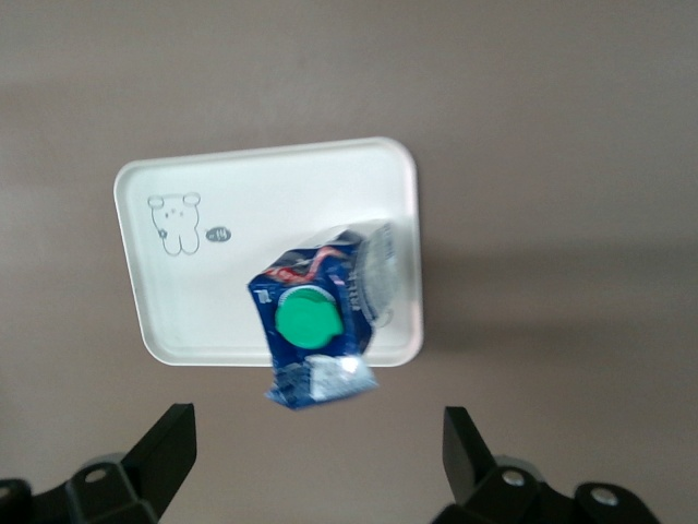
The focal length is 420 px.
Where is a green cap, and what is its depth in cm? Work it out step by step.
Location: (309, 321)
Edge pixels: (287, 340), (331, 297)
Span in pixels = √((331 − 287)² + (340 − 297)²) = 62 px
Physical span ≈ 3.9 cm
Distance from the camera = focal length × physical span ÷ span in pixels = 420 × 3.9 ÷ 62 = 26.4 cm
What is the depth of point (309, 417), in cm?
46.7
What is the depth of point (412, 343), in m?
0.41
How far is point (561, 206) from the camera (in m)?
0.37
